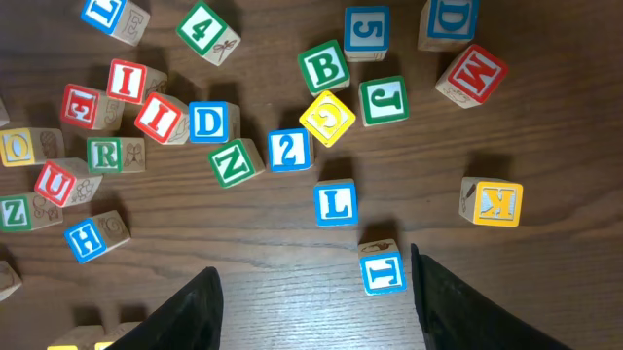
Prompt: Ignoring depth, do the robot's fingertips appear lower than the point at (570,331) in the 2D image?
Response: no

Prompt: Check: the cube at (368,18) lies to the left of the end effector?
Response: no

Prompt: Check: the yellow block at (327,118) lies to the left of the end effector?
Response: no

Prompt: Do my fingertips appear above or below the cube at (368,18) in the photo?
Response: below

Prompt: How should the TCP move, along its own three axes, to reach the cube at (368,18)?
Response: right by 4.0 cm, up by 7.8 cm, forward by 16.7 cm

